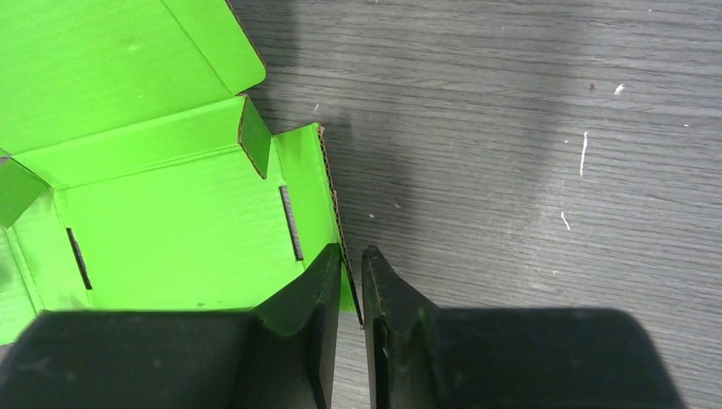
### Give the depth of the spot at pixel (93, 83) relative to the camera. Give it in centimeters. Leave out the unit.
14.0

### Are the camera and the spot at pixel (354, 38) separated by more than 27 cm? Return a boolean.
false

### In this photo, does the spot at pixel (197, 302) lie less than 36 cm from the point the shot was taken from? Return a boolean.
true

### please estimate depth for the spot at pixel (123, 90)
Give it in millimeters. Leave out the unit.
143

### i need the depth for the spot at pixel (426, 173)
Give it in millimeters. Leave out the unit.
151

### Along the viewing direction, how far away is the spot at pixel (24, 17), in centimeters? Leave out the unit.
12.4

